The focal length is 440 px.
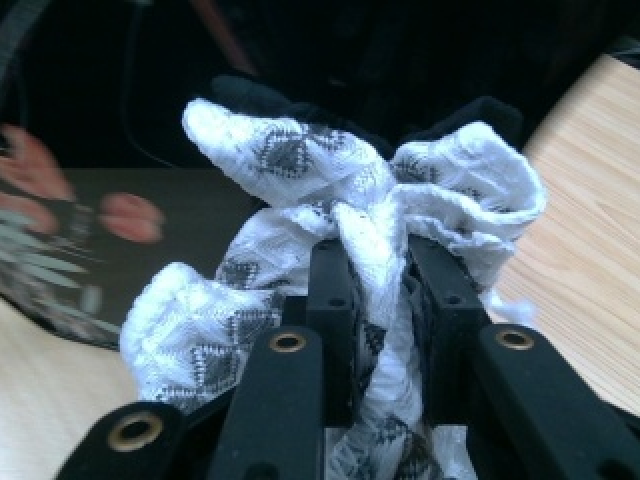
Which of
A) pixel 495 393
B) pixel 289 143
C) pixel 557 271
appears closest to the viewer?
pixel 495 393

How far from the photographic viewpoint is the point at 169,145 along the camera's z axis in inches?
3.69

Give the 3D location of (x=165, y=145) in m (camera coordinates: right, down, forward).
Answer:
(-0.034, -0.021, 0.096)

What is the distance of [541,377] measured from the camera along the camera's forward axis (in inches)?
2.35

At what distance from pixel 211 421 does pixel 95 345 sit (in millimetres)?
135

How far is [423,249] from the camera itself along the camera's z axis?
9.1 cm

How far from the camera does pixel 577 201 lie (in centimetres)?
25.2

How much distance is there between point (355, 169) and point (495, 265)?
3.7cm

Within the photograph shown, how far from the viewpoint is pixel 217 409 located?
0.221 ft

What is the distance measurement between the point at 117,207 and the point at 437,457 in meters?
0.102

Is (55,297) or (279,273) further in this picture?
(55,297)

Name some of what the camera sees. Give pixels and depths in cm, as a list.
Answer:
- crumpled white patterned cloth [357, 227]: 8.8 cm

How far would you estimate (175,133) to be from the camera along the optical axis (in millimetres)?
87

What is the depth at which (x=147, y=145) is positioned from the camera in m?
0.106

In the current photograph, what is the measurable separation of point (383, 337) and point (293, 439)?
0.036m

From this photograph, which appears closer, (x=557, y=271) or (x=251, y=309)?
(x=251, y=309)

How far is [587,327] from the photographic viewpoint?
202mm

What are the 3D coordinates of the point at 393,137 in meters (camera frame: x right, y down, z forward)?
(0.015, -0.021, 0.089)
